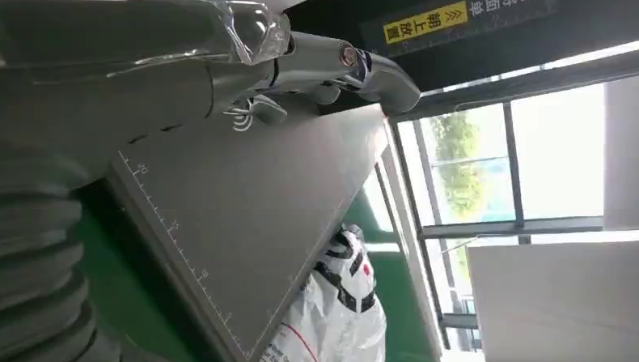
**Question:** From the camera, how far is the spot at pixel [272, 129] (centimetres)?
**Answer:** Depth: 41.6 centimetres.

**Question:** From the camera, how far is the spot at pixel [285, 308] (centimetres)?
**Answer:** Depth: 37.4 centimetres.

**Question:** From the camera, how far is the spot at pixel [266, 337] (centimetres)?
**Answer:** Depth: 33.7 centimetres.

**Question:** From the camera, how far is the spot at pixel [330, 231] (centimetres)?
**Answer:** Depth: 50.8 centimetres.

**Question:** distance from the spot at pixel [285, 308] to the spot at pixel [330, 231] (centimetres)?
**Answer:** 15.8 centimetres or so.

